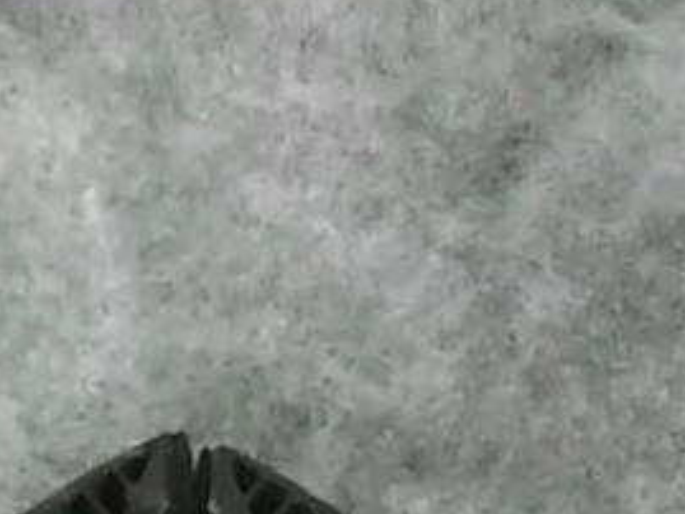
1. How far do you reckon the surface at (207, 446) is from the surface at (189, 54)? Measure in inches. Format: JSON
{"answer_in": 1.8}
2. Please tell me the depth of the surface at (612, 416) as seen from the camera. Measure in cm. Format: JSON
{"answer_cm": 14.5}
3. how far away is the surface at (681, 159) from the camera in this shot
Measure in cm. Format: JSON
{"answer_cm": 15.0}
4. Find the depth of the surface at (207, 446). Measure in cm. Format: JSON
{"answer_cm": 13.1}
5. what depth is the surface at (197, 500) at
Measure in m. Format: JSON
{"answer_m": 0.123}
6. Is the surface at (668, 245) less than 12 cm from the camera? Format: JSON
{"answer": false}
